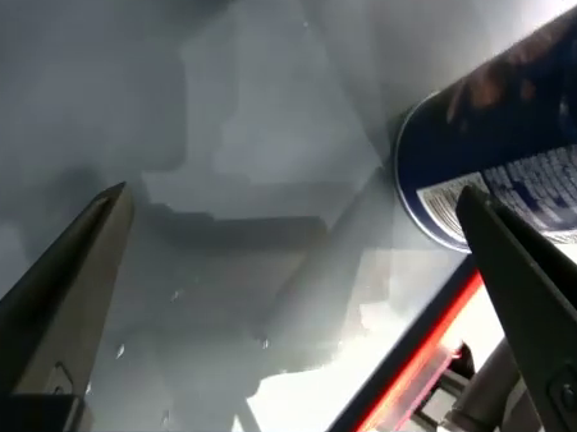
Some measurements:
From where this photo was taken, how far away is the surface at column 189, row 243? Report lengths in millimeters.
149
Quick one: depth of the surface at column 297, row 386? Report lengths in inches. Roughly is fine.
6
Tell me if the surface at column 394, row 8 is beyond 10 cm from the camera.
yes
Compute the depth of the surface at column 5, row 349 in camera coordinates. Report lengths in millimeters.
70
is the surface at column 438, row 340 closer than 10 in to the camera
yes
